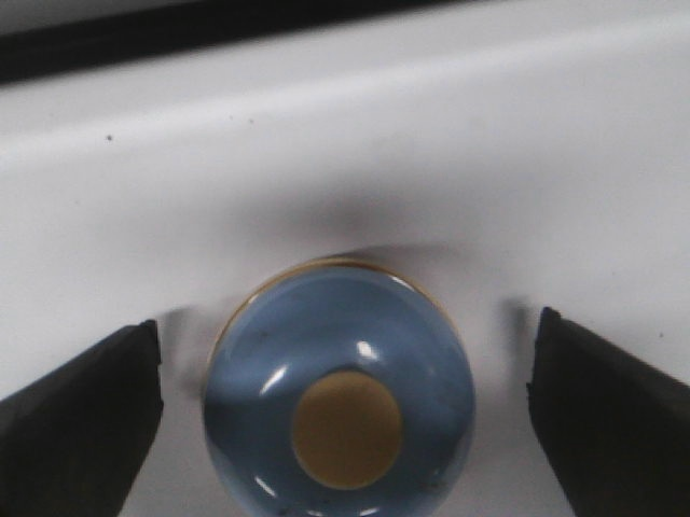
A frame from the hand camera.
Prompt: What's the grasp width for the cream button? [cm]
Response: 2 centimetres

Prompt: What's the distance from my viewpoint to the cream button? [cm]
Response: 10 centimetres

